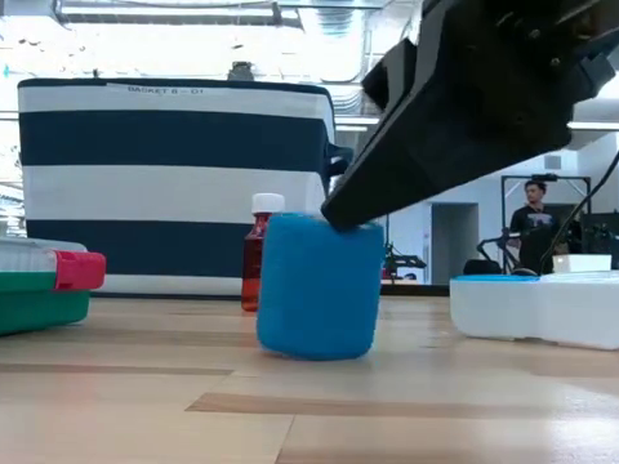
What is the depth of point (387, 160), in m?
0.146
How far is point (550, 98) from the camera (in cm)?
13.1
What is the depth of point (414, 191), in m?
0.149
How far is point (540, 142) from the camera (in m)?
0.138
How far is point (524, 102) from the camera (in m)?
0.130
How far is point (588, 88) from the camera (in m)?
0.134
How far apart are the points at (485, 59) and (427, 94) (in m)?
0.020
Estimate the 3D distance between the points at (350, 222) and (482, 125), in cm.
5.8
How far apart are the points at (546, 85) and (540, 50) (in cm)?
1.1
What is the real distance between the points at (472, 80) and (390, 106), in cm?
4.0
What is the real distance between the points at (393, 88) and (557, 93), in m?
0.064
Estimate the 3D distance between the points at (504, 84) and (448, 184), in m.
0.037
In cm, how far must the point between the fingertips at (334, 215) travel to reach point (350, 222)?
0.7
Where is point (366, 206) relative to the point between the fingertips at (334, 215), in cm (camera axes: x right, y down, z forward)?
1.2, -0.3, -0.5
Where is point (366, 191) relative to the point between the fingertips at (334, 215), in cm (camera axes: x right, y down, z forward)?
1.2, -0.8, -0.7
